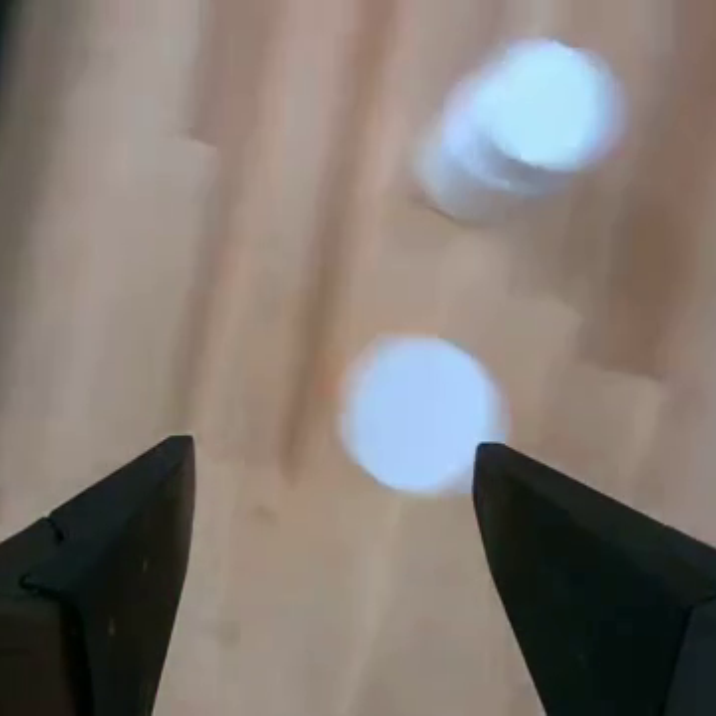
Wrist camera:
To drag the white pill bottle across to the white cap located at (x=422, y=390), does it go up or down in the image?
down
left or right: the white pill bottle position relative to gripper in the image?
right
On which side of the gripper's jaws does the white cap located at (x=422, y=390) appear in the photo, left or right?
right
